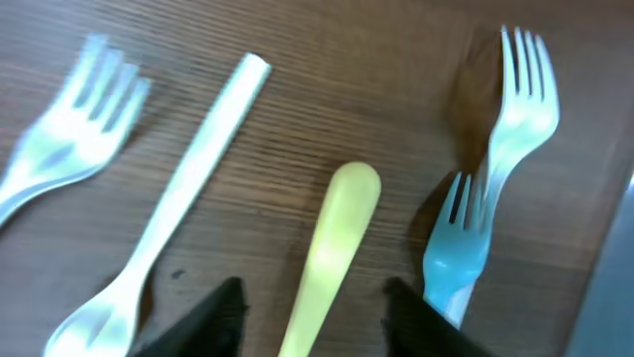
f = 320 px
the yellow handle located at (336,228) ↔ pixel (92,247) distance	3.9 in
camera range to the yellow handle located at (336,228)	5.5 in
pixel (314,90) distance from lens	5.3 in
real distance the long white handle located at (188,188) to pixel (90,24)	2.7 in
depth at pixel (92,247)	5.1 in
